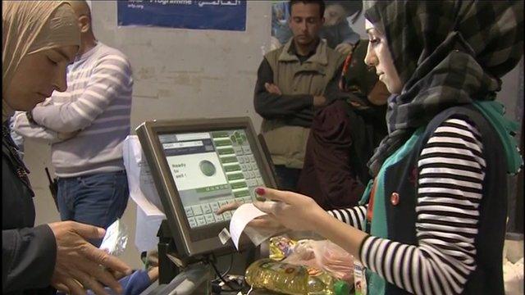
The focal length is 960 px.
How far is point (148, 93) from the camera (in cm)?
560.3
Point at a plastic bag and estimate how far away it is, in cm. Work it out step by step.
Position in the image: (323, 258)
Edges: (294, 248), (353, 267)
Size in the image = sqrt((353 - 294)^2 + (267 - 248)^2) = 62 px
Actual size: about 20.9 cm
Distance from the camera = focal length * actual size / size in the image = 960 * 20.9 / 62 = 323.6 cm
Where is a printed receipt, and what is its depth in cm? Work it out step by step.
Position in the image: (243, 221)
Edges: (233, 242), (253, 204)
Size in the image = sqrt((253 - 233)^2 + (242 - 204)^2) = 43 px
Actual size: about 12.9 cm
Distance from the camera = focal length * actual size / size in the image = 960 * 12.9 / 43 = 288.0 cm
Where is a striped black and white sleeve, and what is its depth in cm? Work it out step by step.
Position in the image: (351, 215)
Edges: (328, 212), (365, 218)
Size in the image = sqrt((365 - 328)^2 + (218 - 212)^2) = 37 px
Actual size: about 12.1 cm
Distance from the camera = focal length * actual size / size in the image = 960 * 12.1 / 37 = 313.9 cm
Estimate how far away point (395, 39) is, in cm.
274.3
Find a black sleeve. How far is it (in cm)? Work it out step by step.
Position in the image: (277, 101)
Edges: (256, 83), (312, 111)
Size in the image = sqrt((312 - 256)^2 + (111 - 83)^2) = 63 px
Actual size: about 32.4 cm
Distance from the camera = focal length * actual size / size in the image = 960 * 32.4 / 63 = 493.7 cm
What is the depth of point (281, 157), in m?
5.047
